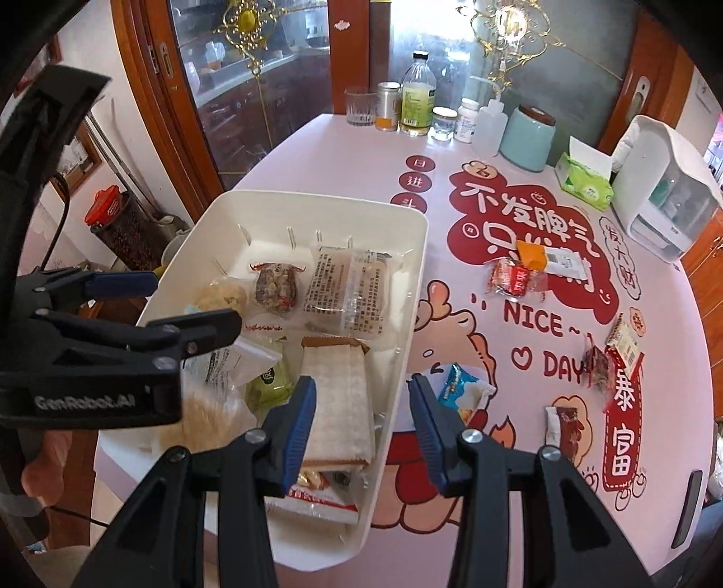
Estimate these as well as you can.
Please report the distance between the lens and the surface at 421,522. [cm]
Roughly 19.5 cm from the viewpoint.
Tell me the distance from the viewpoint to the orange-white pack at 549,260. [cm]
About 31.7 cm from the camera.
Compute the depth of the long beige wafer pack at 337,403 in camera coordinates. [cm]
Somewhere near 20.1 cm.
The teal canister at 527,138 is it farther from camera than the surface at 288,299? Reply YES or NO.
YES
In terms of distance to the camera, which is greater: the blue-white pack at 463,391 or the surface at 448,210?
That's the surface at 448,210.
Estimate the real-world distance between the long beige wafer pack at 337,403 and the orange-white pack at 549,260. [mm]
333 mm
